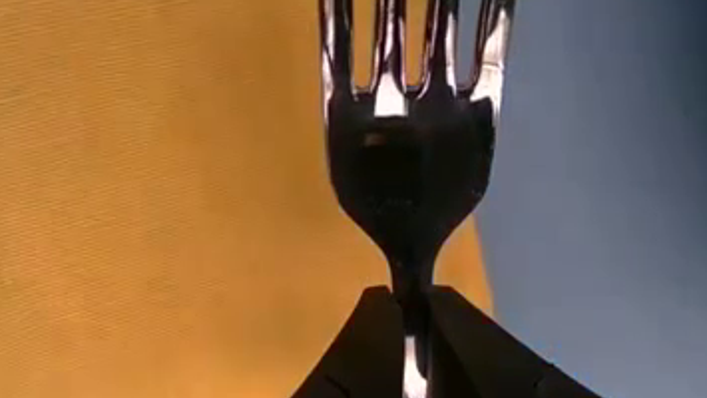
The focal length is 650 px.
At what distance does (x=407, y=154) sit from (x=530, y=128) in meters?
0.041

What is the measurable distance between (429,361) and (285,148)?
1.70 inches

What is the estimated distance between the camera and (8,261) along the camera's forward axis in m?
0.103

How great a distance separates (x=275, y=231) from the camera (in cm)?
11.4

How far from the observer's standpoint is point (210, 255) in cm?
11.1

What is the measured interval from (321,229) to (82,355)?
0.154 feet

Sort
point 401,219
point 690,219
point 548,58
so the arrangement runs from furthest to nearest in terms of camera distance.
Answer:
point 690,219 → point 548,58 → point 401,219

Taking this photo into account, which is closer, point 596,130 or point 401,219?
point 401,219

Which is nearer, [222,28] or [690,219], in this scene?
[222,28]

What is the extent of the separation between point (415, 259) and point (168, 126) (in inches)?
1.79

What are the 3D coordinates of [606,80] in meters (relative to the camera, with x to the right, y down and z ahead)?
(0.051, -0.024, 0.130)

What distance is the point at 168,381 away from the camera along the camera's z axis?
0.117 m

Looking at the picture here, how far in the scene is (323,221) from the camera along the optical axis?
119 mm

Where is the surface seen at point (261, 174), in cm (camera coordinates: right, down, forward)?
(-1.6, -0.4, 11.1)

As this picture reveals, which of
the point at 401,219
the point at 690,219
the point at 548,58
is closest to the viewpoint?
the point at 401,219

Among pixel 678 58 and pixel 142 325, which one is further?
pixel 678 58

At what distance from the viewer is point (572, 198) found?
0.444ft

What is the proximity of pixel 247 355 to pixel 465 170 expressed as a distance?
2.12 inches

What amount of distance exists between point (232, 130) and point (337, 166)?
0.021 metres

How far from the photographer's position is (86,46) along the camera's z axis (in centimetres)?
10.0

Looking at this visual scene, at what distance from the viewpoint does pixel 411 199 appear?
99 mm

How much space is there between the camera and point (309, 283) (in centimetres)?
12.0

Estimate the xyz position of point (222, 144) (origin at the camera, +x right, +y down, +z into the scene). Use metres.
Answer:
(-0.022, -0.009, 0.107)
